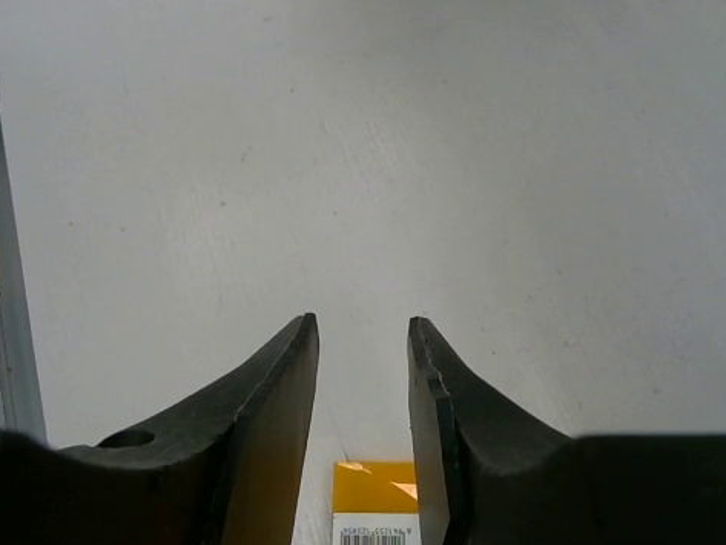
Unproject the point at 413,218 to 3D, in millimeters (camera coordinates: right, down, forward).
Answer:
(29, -31, 348)

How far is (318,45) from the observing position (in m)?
0.405

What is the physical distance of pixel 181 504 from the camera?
5.7cm

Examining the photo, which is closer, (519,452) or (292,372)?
(519,452)

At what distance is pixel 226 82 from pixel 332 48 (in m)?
0.075

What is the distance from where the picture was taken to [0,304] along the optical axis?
0.386 m

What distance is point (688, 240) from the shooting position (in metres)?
0.314

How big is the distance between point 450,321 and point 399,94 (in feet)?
0.500

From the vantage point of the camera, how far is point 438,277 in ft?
1.092

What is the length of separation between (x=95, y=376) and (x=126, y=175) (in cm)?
13.1

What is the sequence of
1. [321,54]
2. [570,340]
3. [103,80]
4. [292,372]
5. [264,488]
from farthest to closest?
[103,80] > [321,54] > [570,340] > [292,372] > [264,488]

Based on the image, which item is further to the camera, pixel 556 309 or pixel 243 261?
pixel 243 261

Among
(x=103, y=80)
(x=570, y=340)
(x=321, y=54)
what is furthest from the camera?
(x=103, y=80)

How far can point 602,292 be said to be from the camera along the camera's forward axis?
313 millimetres

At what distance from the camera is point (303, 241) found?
1.167 feet

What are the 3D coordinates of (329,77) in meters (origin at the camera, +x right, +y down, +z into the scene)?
(-0.022, -0.128, 0.394)

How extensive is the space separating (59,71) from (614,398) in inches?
16.87

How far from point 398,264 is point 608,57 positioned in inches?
7.28

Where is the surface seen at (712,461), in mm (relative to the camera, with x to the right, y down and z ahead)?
(20, 11, 33)

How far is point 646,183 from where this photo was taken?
1.081ft

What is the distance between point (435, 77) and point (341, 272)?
0.141 metres

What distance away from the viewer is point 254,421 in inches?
3.40

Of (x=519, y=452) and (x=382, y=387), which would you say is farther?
(x=382, y=387)
